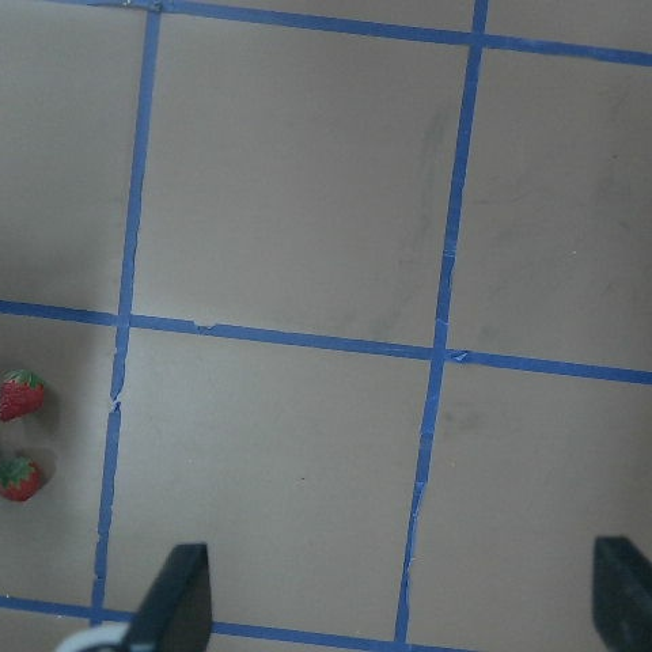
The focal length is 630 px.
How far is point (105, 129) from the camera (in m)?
0.474
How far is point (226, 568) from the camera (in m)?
0.499
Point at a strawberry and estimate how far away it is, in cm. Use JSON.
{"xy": [23, 390], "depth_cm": 46.1}
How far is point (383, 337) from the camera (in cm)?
48.5
